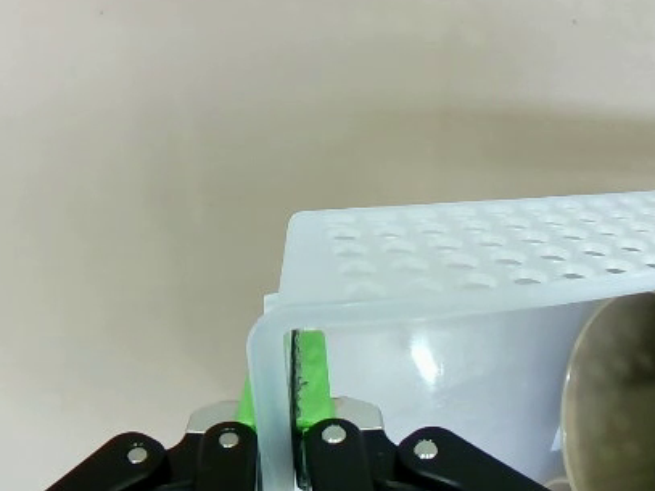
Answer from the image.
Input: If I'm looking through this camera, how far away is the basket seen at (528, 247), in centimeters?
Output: Approx. 13.0cm.
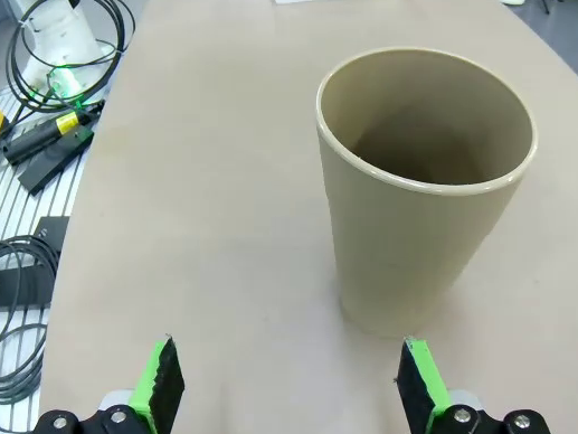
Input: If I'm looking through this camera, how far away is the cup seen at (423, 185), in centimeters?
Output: Approx. 12.0cm.
